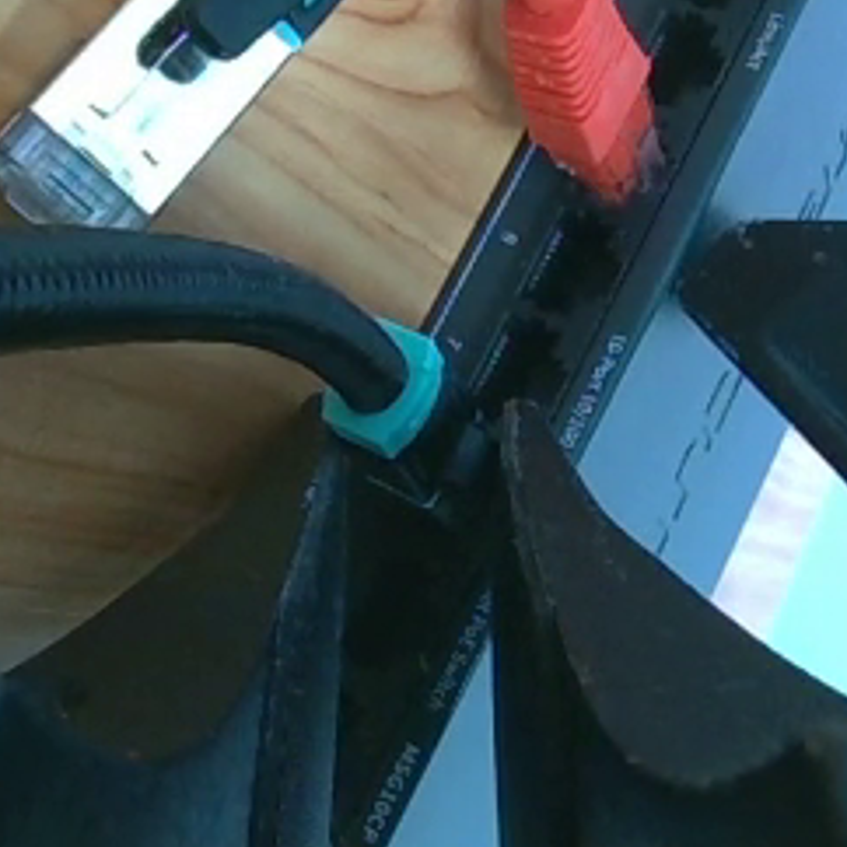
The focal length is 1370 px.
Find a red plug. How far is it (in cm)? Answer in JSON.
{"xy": [579, 57], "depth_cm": 13.9}
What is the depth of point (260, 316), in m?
0.094
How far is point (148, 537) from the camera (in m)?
0.130
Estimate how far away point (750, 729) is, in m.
0.068
